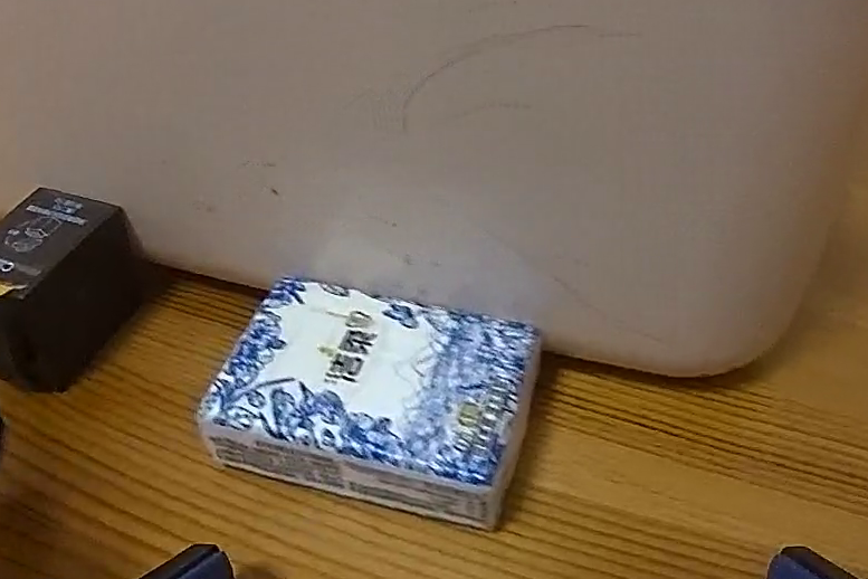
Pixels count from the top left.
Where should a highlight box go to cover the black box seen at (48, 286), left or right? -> left
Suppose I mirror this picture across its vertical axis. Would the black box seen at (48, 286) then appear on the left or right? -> right
